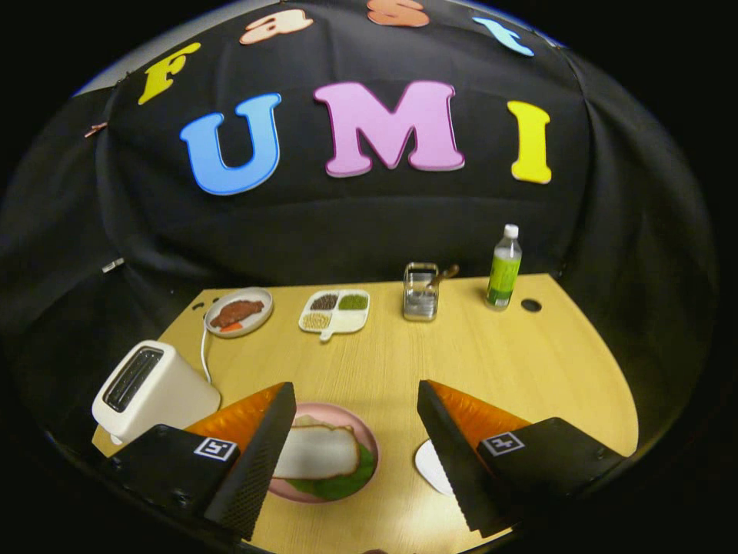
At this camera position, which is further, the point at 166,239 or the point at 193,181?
the point at 166,239

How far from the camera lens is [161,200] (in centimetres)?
60.0

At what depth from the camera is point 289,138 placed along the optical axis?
52.9cm

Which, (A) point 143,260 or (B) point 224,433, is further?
(A) point 143,260

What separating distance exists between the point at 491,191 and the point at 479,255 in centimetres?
22.1

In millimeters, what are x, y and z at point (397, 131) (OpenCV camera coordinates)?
(72, -406, 518)

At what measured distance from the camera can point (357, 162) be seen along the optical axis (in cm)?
56.8

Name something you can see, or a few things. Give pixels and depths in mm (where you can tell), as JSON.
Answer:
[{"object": "pink plate", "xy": [363, 434], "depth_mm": 281}, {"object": "bread slice", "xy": [316, 452], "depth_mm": 245}, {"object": "toaster", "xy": [152, 388]}]

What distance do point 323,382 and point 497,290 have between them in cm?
41.0

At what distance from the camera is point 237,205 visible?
0.63 meters

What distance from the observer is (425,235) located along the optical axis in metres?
0.67

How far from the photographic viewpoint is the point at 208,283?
0.78 metres

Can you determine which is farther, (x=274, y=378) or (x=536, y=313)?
(x=536, y=313)

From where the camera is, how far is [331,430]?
11.23 inches

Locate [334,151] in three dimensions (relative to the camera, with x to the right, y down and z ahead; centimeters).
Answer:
(-8.1, -35.7, 55.2)

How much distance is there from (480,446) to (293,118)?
725mm

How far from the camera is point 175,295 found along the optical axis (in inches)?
31.75

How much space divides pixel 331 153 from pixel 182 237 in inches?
23.11
